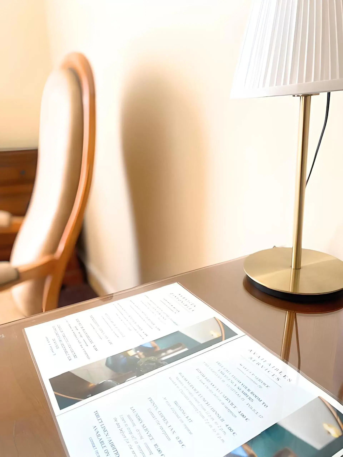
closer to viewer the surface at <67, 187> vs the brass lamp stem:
the brass lamp stem
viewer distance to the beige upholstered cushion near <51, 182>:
143 cm
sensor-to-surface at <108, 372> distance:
72 cm
